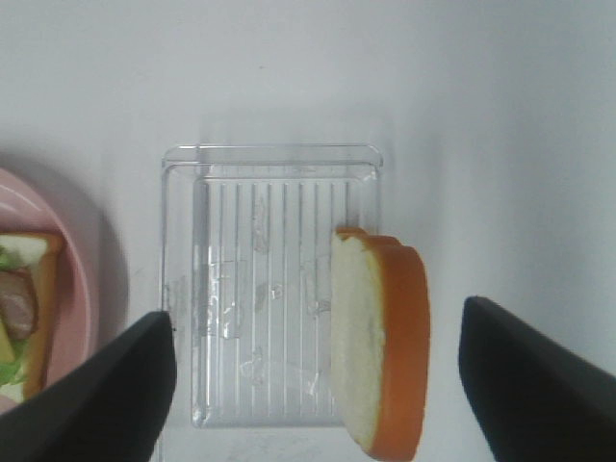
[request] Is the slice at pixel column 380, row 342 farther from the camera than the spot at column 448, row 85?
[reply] No
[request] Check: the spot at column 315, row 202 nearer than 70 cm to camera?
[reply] Yes
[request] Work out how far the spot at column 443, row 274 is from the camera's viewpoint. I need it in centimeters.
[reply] About 33.9 cm
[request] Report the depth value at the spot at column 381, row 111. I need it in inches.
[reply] About 13.4 in
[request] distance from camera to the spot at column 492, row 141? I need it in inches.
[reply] About 13.4 in
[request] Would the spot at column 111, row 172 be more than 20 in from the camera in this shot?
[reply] No
